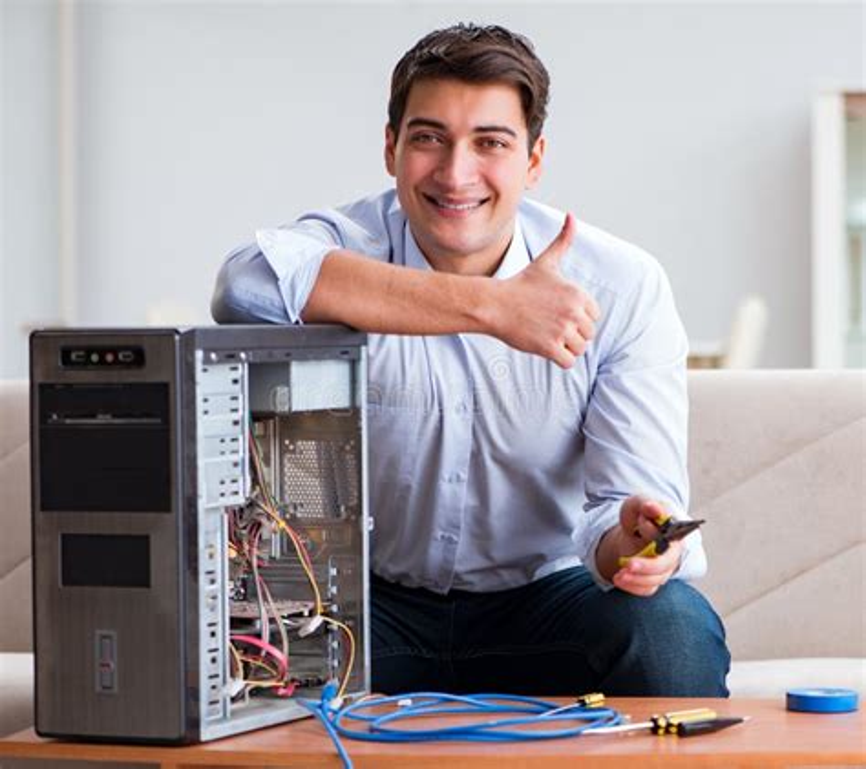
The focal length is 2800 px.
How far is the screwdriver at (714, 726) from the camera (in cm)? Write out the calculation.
Edges: (675, 730), (744, 720)
Actual size across the view ≈ 7.0 cm
Apparent size = √((744 - 675)² + (730 - 720)²) = 70 px
Depth = focal length × actual size / apparent size = 2800 × 7.0 / 70 = 280.0 cm
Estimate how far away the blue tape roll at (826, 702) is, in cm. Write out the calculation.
Edges: (785, 700), (859, 700)
Actual size across the view ≈ 7.7 cm
Apparent size = 859 - 785 = 74 px
Depth = focal length × actual size / apparent size = 2800 × 7.7 / 74 = 291.4 cm
